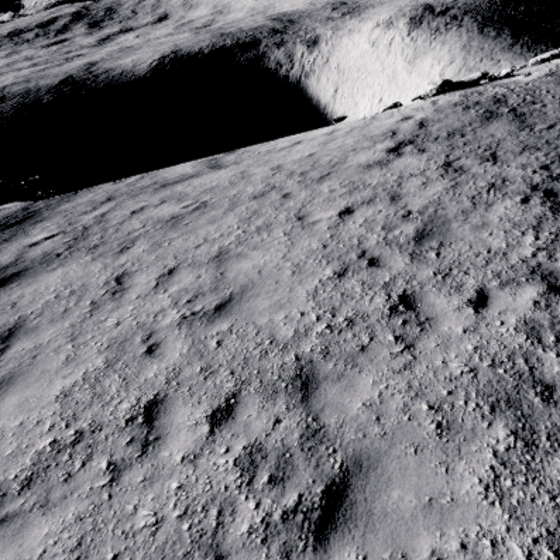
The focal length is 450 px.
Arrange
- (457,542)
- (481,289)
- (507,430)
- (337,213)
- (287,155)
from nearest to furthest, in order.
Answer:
(457,542), (507,430), (481,289), (337,213), (287,155)

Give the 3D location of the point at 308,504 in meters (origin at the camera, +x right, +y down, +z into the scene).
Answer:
(0.29, 2.32, 4.52)

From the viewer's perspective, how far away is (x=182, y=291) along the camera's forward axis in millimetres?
8536

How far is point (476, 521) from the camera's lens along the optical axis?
4074 millimetres

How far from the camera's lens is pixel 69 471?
17.8ft

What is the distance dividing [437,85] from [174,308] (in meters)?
16.5

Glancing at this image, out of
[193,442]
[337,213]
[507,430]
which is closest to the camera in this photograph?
[507,430]

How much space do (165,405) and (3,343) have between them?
4.01 meters

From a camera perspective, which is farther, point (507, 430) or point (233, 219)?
point (233, 219)

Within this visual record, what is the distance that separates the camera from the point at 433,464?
463cm

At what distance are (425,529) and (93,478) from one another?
12.4 feet

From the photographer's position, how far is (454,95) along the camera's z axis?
1817 centimetres

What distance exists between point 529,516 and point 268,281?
5392mm

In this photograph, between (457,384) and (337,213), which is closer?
(457,384)

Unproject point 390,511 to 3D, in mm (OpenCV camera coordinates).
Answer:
(1088, 2290, 4302)

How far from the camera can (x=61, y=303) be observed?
896 centimetres

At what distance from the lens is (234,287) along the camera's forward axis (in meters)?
8.32

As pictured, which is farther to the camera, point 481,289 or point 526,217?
point 526,217

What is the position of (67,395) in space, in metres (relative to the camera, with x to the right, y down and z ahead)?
(-3.14, 1.72, 6.63)

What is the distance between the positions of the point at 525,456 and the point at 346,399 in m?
2.04

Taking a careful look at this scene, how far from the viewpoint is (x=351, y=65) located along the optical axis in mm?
80858

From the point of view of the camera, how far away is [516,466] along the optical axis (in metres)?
4.45

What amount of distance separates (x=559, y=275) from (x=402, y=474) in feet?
14.2
